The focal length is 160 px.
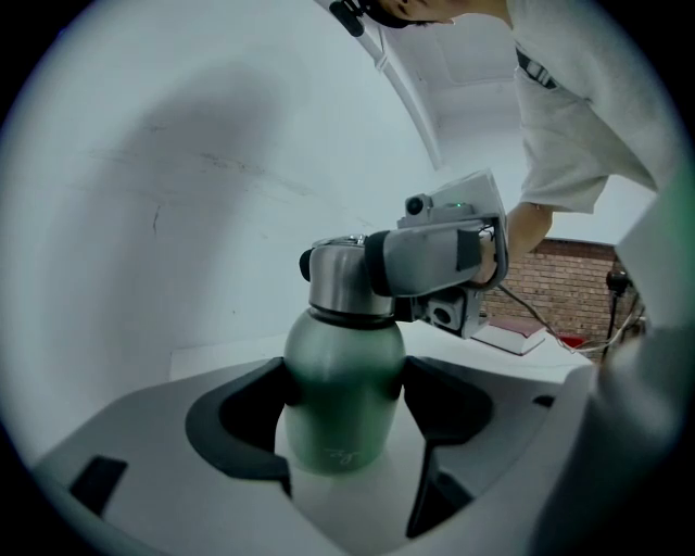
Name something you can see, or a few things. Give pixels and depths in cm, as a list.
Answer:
- green travel cup (341,380): 7.8 cm
- steel lid (337,276): 8.6 cm

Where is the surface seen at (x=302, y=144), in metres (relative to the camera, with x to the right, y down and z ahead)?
(-0.094, -0.285, 0.286)

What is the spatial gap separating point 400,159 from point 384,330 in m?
0.902

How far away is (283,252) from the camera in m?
0.284

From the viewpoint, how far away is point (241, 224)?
222 millimetres

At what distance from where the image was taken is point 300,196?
0.300m

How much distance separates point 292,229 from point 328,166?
0.637ft

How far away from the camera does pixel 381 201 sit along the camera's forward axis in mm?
552

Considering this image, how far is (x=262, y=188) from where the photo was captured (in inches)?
9.43

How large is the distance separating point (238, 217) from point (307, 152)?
0.214 meters

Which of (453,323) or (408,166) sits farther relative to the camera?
(408,166)

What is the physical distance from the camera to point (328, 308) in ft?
0.295

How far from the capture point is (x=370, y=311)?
0.289 feet

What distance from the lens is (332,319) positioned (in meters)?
0.089

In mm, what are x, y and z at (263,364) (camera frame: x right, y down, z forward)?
(-51, 52, 87)

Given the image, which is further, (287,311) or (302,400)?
(287,311)

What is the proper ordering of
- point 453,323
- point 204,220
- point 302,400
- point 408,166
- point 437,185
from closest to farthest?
1. point 302,400
2. point 453,323
3. point 204,220
4. point 408,166
5. point 437,185

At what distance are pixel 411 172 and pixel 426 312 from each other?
96.7 centimetres
